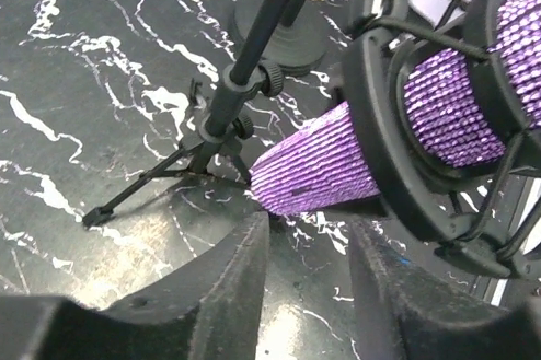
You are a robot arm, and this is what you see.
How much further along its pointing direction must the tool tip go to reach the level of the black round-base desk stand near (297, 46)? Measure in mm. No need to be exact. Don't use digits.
Three hundred ten millimetres
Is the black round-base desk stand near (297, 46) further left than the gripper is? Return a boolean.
True
